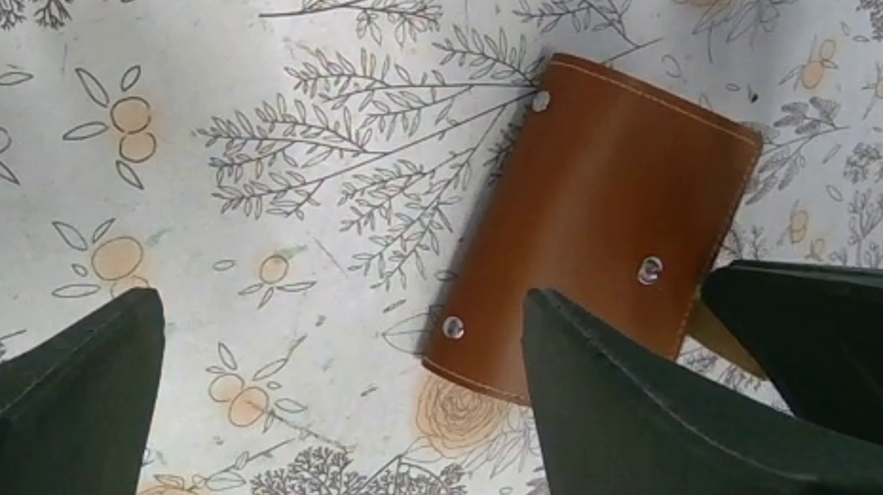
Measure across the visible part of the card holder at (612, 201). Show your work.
Physical size ≈ 7.3 cm
Opposite edges: (486, 205), (695, 295)
Size in pixels = √((695 - 486)² + (295 - 205)²) = 228 px
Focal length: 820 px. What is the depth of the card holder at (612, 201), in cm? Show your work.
Depth = focal length × physical size / size in pixels = 820 × 7.3 / 228 = 26.3 cm
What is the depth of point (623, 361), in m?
0.104
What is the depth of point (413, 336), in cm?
25.6
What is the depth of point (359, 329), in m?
0.245
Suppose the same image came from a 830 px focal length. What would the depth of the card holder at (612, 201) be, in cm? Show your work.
Depth = focal length × physical size / size in pixels = 830 × 7.3 / 228 = 26.6 cm
